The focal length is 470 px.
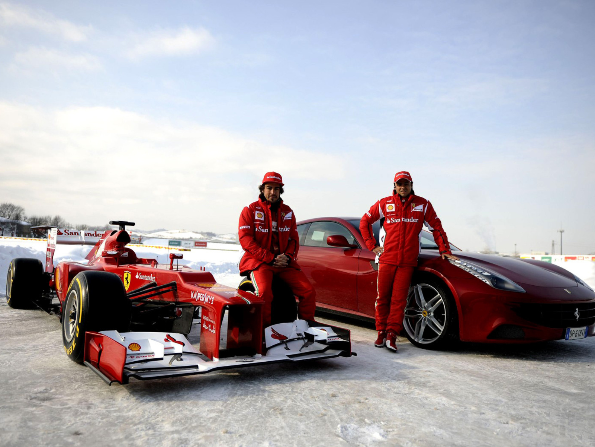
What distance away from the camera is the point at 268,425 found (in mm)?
2607

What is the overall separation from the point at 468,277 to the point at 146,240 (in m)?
46.1

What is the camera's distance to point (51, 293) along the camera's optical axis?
22.5 ft

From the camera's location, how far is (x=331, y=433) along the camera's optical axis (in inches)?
99.0

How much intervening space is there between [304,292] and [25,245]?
28111 millimetres

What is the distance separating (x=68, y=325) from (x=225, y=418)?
6.75ft

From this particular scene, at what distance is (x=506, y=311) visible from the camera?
4340 millimetres

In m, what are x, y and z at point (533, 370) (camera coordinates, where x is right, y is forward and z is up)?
(2.04, 4.06, -1.27)

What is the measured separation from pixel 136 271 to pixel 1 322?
6.52ft

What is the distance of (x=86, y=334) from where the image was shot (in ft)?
11.7

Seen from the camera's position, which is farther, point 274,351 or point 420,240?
point 420,240

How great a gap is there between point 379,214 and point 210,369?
2849mm

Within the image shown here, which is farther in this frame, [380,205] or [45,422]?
[380,205]

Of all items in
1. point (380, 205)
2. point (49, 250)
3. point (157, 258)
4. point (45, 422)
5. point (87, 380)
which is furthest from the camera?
point (157, 258)

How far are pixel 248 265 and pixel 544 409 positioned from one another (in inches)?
106

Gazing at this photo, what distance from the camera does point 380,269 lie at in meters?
5.04

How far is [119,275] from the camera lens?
5.56m

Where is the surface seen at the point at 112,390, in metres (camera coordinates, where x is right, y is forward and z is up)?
(-1.25, 3.18, -1.13)

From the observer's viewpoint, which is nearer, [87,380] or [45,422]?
[45,422]

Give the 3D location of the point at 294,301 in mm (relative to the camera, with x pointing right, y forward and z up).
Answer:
(-31, 4605, -765)

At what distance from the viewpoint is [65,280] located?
5.62 meters

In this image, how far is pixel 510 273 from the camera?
465 centimetres

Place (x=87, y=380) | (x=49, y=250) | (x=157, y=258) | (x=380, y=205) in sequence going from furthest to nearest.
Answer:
1. (x=157, y=258)
2. (x=49, y=250)
3. (x=380, y=205)
4. (x=87, y=380)
